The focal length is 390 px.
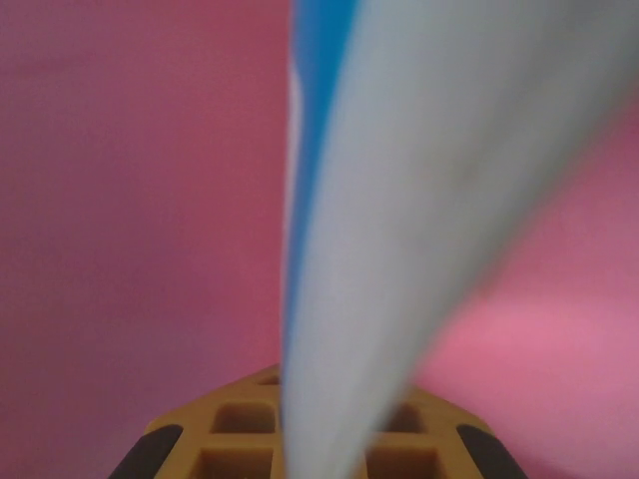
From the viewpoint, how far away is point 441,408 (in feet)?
0.224

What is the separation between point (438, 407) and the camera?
6.9 centimetres

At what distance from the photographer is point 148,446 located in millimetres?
58

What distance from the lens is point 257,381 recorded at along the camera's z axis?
79 millimetres

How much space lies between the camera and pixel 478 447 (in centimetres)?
5.7

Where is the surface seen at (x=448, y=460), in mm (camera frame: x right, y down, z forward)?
(18, 31, 55)

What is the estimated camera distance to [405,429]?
7.0cm

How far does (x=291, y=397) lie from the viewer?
72mm

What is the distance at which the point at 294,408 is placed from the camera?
0.069 m

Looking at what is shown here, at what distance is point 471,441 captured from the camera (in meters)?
0.059
